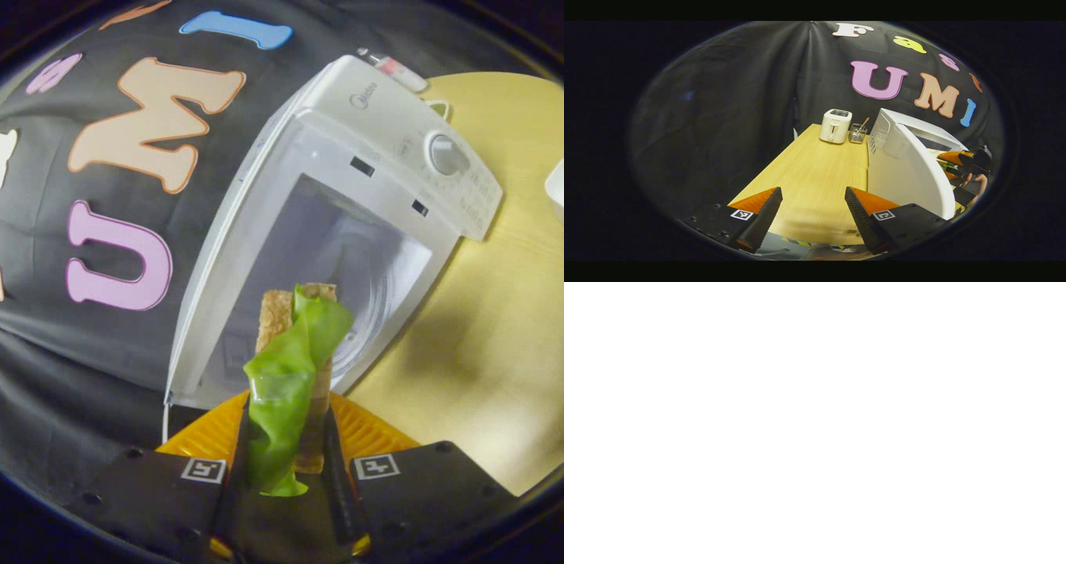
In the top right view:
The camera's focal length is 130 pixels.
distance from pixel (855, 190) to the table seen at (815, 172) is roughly 28.4cm
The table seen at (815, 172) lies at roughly 40.3cm from the camera.
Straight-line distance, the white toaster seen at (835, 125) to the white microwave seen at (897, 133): 29.0cm.
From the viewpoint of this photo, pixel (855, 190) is 12.6cm away.
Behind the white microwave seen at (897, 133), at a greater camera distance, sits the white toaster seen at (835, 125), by 25.6cm.
